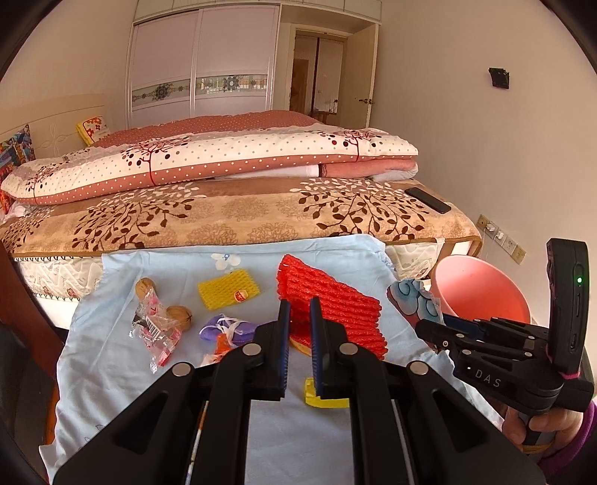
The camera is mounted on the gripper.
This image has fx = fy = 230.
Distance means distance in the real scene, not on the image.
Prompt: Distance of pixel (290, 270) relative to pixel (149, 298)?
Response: 19.5cm

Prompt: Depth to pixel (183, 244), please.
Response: 40.8cm

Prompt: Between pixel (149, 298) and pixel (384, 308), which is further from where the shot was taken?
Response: pixel (384, 308)

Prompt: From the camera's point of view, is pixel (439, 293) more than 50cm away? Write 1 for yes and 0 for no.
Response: 0

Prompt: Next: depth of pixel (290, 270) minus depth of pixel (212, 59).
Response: -158.0cm

